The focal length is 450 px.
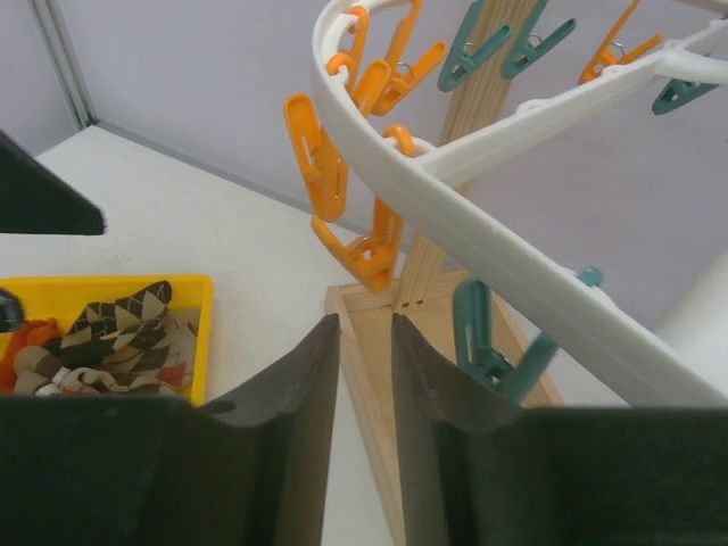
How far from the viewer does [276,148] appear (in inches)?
28.69

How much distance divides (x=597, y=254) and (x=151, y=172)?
0.737 metres

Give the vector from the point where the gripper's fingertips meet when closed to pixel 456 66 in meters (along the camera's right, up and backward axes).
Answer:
(0.064, 0.163, -0.152)

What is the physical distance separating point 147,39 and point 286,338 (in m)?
0.525

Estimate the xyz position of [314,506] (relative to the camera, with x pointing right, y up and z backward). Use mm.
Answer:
(-11, -48, -93)

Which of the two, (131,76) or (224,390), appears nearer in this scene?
(224,390)

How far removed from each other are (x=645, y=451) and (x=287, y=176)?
767 millimetres

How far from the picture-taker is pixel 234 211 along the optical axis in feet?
2.431

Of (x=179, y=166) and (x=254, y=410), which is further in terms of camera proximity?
(x=179, y=166)

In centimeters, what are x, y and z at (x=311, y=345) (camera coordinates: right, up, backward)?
(-1.4, -1.7, -11.6)

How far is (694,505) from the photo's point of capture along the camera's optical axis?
30 mm

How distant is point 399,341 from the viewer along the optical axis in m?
0.122

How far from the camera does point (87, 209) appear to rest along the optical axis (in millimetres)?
220

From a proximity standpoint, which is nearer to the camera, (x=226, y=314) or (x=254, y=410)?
(x=254, y=410)

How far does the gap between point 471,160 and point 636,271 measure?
59.0 cm

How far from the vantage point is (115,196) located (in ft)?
2.383

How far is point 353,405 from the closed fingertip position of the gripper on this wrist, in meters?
0.418

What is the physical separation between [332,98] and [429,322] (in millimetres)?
524

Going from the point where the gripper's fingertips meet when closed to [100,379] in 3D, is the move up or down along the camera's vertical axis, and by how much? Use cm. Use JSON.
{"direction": "down", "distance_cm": 8.1}

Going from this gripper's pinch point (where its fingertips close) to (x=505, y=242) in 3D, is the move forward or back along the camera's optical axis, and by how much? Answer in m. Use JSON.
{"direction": "back", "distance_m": 0.047}

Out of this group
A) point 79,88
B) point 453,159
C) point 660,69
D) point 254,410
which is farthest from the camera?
point 79,88

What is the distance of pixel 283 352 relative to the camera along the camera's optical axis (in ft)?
1.907

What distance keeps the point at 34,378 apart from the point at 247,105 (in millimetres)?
475

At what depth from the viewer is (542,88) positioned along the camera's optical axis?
1.688 feet

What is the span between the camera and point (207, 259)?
664 millimetres

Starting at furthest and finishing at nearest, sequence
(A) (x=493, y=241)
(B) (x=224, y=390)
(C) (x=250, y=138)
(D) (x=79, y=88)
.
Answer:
(D) (x=79, y=88), (C) (x=250, y=138), (B) (x=224, y=390), (A) (x=493, y=241)

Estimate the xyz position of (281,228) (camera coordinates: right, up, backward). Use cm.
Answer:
(-13.8, 8.3, -73.0)
